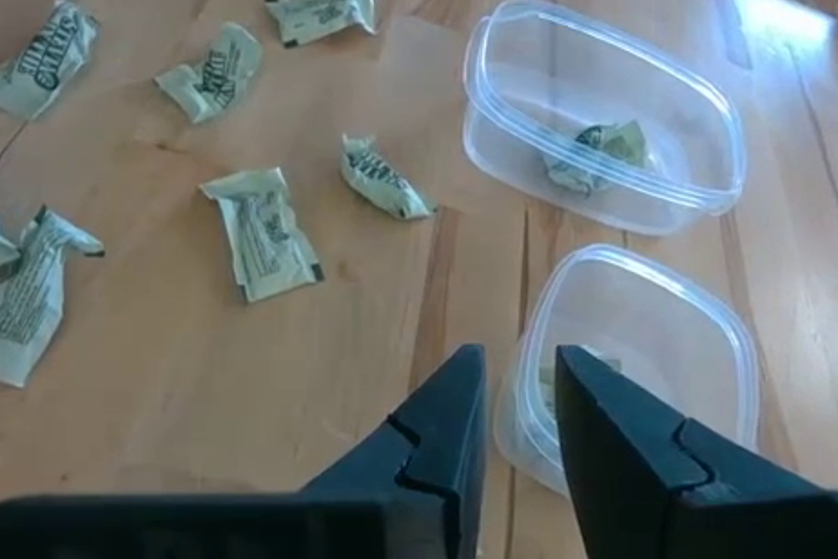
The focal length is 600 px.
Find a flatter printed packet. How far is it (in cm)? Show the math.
Position in the image: (329, 8)
Edges: (277, 20), (372, 5)
Apparent size = sqrt((372 - 277)^2 + (20 - 5)^2) = 96 px
Actual size ≈ 5.0 cm
Distance from the camera = focal length * actual size / apparent size = 600 * 5.0 / 96 = 31.2 cm
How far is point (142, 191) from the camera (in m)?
0.228
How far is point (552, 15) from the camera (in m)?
0.307
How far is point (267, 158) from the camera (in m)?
0.255
